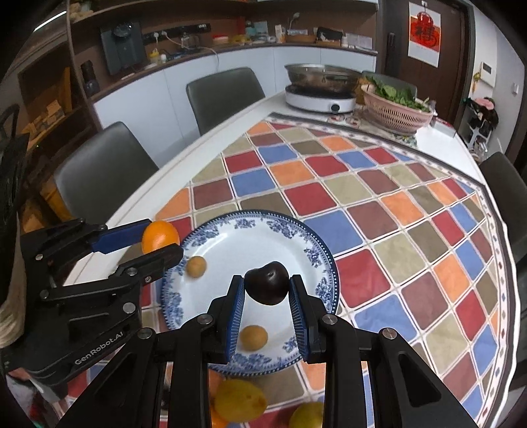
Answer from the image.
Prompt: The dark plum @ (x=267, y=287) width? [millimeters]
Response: 27 millimeters

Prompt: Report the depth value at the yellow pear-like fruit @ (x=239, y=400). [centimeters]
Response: 12.4 centimeters

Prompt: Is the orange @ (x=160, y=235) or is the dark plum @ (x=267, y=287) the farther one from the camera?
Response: The orange

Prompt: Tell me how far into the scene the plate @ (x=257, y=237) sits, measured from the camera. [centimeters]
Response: 27.7 centimeters

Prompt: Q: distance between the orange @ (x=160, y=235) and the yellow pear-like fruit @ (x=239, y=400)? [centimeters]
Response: 15.3 centimeters

